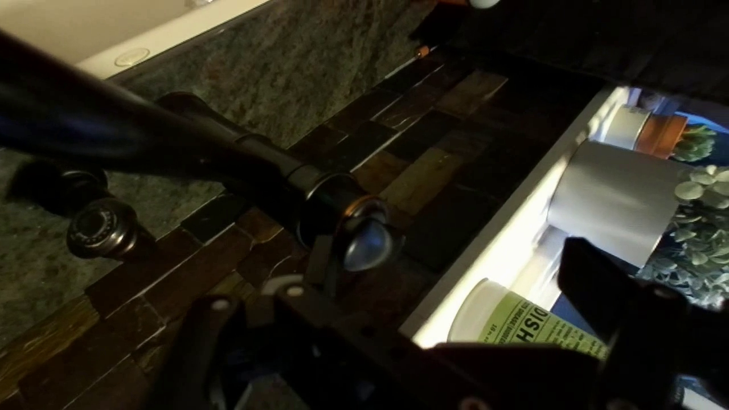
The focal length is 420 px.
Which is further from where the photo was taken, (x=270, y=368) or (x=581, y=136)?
(x=581, y=136)

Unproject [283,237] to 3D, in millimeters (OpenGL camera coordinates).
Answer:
(-77, -28, -382)

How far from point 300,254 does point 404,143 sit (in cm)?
17.2

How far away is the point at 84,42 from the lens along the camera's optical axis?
36.3 centimetres

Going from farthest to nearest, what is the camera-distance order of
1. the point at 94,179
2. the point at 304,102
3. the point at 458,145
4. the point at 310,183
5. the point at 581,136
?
the point at 304,102, the point at 458,145, the point at 581,136, the point at 94,179, the point at 310,183

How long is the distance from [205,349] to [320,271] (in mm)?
44

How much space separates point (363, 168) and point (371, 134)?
0.058 metres

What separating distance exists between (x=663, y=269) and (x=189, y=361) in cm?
39.8

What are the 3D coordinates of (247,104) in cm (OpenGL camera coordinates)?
(-12.0, 10.2, -41.8)

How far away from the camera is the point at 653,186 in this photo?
336mm

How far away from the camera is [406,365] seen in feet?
0.263

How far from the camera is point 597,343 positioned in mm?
269

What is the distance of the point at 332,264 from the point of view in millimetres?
139

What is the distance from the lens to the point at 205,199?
1.392ft

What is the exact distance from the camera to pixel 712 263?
0.321 metres

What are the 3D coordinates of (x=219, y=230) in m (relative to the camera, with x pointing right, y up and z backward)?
(-0.141, -0.023, -0.398)

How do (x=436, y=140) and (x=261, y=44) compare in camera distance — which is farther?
(x=436, y=140)

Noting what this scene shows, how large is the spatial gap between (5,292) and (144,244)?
158 mm

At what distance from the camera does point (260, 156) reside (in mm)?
278

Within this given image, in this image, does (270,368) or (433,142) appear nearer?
(270,368)

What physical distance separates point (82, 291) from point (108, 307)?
0.036 m

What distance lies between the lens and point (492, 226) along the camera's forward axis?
1.101ft

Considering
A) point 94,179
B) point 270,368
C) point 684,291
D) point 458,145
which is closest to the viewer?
point 270,368
